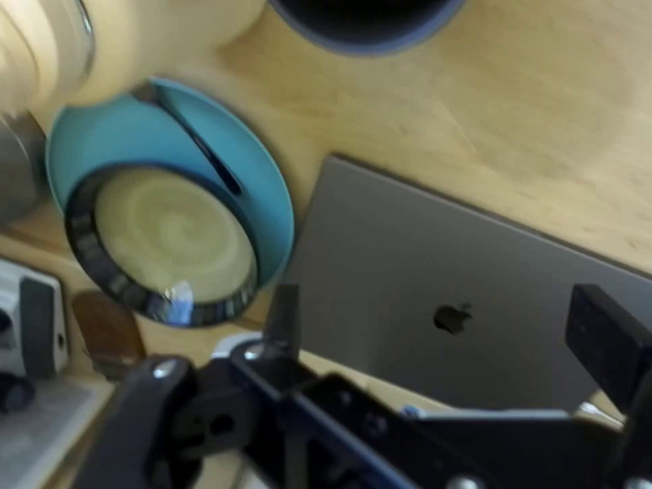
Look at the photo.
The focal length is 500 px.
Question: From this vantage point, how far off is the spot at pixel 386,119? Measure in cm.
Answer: 43.1

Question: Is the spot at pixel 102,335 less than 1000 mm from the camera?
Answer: yes

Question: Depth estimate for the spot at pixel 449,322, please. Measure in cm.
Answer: 51.6

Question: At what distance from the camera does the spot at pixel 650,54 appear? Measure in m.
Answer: 0.358

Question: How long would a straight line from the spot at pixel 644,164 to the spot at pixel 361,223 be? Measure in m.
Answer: 0.242

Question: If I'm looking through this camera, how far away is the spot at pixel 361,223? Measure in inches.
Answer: 18.8

